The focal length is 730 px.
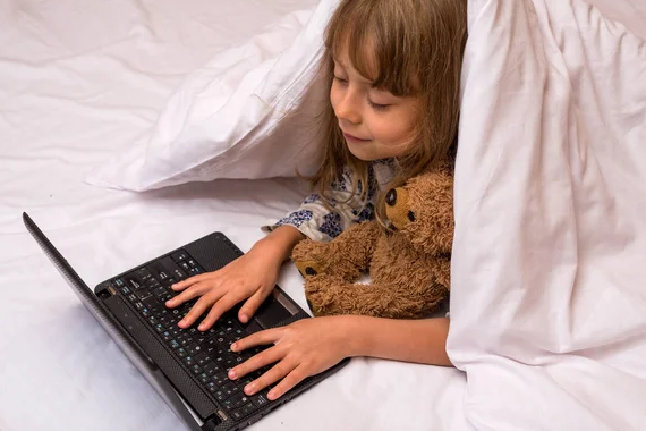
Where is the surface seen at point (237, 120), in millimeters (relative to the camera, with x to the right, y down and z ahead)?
(-124, -137, 1056)

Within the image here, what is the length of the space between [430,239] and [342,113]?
0.61ft

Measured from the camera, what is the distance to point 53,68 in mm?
1424

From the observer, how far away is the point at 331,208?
43.9 inches

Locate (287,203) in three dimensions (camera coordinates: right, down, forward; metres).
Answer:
(-0.06, -0.02, 1.20)

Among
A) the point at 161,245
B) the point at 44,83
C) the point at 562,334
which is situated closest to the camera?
the point at 562,334

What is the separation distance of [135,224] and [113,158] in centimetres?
13

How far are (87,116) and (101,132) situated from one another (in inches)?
2.0

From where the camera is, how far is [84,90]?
4.56ft

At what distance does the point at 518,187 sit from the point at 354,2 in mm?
299

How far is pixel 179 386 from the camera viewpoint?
87 cm

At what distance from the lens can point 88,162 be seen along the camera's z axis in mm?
1235

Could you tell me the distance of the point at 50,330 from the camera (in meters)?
0.95

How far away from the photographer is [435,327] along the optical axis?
94 centimetres

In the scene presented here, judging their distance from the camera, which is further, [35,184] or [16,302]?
[35,184]

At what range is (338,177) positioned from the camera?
1.12 m

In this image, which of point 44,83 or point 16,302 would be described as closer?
point 16,302

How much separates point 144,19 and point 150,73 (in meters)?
0.20

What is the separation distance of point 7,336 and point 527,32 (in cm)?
75

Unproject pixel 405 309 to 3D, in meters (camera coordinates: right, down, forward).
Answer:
(0.11, 0.12, 0.97)

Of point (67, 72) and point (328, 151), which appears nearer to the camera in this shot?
point (328, 151)

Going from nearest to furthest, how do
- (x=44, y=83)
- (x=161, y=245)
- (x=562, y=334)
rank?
(x=562, y=334), (x=161, y=245), (x=44, y=83)

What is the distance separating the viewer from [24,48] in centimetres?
147
